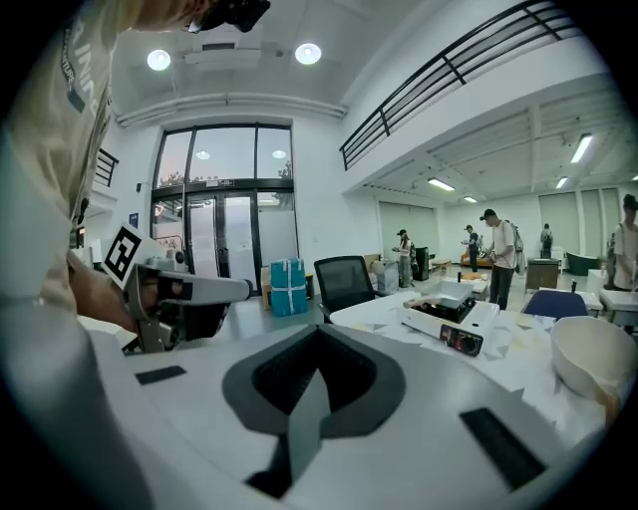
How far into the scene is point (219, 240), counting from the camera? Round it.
3.0 metres
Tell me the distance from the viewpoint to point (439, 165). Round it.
2.2 metres
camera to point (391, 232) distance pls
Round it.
4.3 metres
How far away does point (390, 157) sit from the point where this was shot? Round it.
2.1 metres
